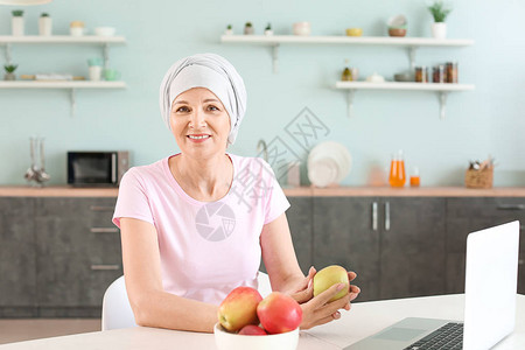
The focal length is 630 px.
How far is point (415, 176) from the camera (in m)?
4.54
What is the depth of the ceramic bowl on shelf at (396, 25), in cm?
445.3
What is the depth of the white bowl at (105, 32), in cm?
433.6
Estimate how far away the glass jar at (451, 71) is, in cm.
447.3
